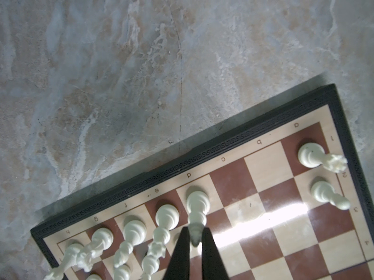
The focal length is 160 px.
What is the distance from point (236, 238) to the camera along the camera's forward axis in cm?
13.6

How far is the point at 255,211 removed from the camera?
0.13 meters

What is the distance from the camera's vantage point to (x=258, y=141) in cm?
12.4

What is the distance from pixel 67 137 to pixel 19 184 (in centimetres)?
7.2

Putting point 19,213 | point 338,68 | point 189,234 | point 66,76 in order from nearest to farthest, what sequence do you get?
1. point 189,234
2. point 338,68
3. point 66,76
4. point 19,213

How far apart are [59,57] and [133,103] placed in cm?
7.3

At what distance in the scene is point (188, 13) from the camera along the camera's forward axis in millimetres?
129

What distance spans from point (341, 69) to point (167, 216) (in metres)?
0.18

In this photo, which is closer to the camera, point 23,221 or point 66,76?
point 66,76

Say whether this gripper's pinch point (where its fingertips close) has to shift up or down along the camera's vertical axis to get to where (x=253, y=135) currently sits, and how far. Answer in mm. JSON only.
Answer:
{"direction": "up", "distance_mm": 56}

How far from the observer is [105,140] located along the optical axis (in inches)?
5.91

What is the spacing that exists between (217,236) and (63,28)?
212 millimetres

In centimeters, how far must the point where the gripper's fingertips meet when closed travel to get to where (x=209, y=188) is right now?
4.5

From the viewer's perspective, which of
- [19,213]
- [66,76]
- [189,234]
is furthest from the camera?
[19,213]

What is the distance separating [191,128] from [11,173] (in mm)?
184

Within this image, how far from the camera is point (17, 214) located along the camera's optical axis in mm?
170

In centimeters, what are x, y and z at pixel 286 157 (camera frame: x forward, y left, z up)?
(12.4, -8.0, -1.3)

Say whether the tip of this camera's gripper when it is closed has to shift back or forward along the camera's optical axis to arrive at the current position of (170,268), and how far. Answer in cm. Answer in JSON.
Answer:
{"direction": "back", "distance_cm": 3.0}

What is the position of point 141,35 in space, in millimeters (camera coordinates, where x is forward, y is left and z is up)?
(135, 37, 81)

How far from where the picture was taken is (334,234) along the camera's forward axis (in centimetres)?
12.8

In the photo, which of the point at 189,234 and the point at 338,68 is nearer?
the point at 189,234

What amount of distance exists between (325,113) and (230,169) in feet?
0.27

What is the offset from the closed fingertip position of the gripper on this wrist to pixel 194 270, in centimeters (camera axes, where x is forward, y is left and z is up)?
(5.0, -0.4, -5.9)

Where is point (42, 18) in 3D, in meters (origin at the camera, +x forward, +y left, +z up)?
(0.140, 0.121, 0.095)

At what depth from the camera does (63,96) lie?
5.82 inches

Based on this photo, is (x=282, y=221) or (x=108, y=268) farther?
(x=108, y=268)

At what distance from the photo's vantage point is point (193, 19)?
0.13 metres
